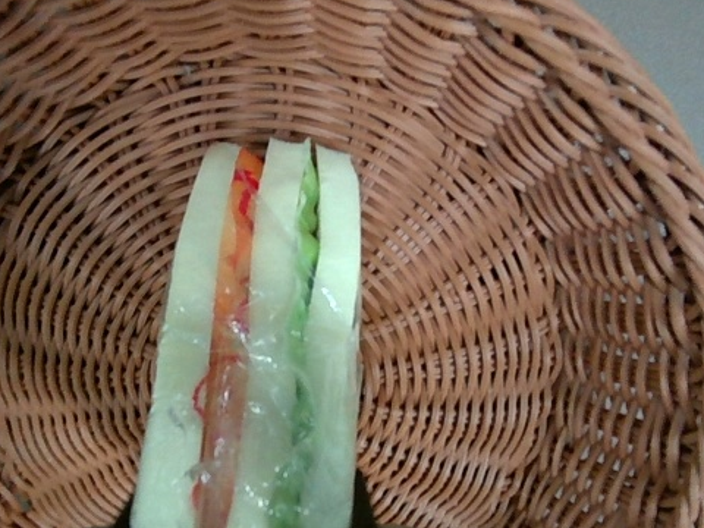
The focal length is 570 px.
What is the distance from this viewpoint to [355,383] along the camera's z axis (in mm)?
141

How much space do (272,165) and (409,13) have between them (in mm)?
55

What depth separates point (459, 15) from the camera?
0.484 feet

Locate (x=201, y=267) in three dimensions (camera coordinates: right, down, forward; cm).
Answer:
(-3.9, 0.1, 14.4)

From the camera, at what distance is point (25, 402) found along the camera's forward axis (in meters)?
0.201

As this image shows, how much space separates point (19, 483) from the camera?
21.0 cm

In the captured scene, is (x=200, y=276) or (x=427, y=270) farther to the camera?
(x=427, y=270)

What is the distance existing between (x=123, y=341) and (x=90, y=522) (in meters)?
0.079

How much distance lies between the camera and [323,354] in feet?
0.459

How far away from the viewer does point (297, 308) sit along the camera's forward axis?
0.469 ft

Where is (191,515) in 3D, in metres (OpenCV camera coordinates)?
(-0.034, 0.054, 0.119)

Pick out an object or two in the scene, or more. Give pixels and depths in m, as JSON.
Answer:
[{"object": "sandwich", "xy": [251, 392], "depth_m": 0.132}]

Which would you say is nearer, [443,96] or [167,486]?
[167,486]

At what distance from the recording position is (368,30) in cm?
16.2

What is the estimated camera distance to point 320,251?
0.498 ft

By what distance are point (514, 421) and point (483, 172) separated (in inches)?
3.62

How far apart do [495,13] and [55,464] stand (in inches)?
8.29

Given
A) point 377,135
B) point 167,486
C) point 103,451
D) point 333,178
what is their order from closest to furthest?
point 167,486 < point 333,178 < point 377,135 < point 103,451
